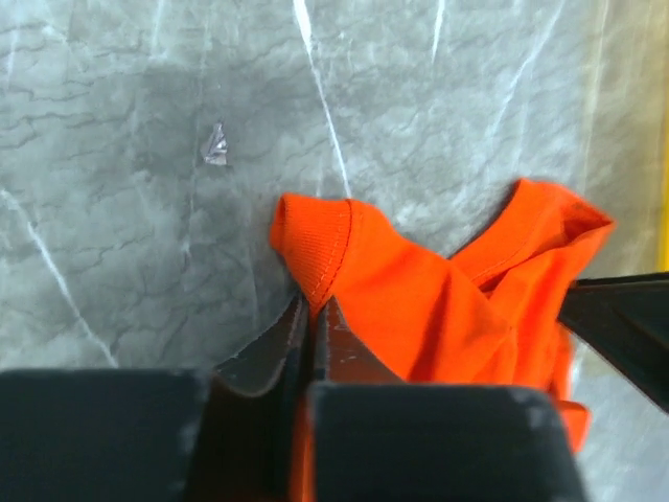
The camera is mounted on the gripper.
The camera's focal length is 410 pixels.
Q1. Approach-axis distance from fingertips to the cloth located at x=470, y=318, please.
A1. 0.010 meters.

